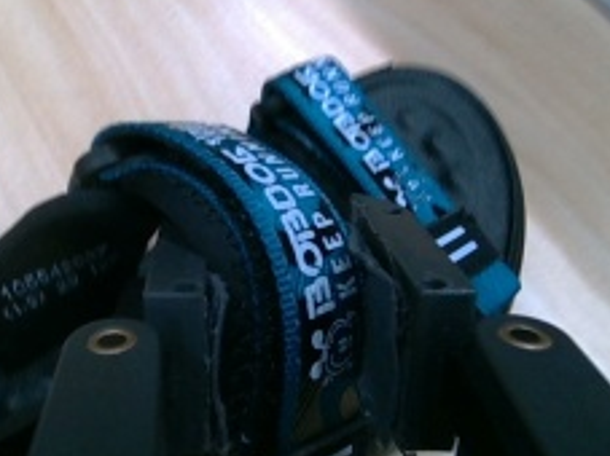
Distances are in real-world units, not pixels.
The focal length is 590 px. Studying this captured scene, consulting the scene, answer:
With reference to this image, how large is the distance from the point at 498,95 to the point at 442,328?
153 millimetres

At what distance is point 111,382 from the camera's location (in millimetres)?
59

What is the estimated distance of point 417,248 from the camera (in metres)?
0.083

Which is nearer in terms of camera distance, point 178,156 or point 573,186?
point 178,156

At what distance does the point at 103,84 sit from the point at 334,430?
14.4 cm

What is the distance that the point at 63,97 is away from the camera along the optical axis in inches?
7.23

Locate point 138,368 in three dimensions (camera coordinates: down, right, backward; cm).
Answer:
(1.5, -1.8, -6.2)

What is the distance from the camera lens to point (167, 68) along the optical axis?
19.3cm

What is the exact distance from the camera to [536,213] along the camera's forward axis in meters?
0.194

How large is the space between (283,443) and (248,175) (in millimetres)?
39

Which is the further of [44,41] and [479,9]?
[479,9]

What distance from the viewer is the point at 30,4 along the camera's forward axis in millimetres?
194

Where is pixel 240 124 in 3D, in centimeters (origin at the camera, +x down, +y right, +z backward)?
(-3.4, -2.2, -19.0)

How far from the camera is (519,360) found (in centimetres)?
6.8

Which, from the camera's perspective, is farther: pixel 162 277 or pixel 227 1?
pixel 227 1

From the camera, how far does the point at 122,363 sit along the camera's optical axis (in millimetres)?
62

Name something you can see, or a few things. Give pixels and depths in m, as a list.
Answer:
- teal strap [296,242]: 0.083 m
